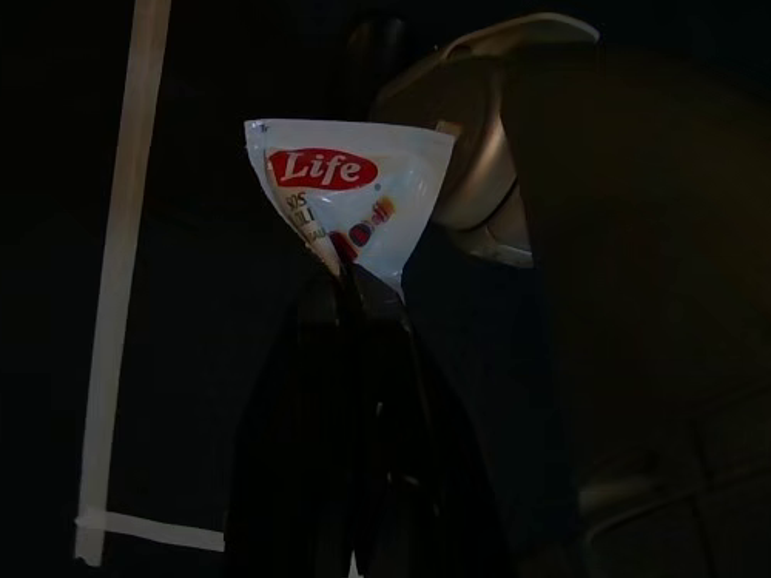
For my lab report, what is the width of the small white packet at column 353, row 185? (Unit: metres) 0.034 metres
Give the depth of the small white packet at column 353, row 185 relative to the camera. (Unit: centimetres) 11.1 centimetres
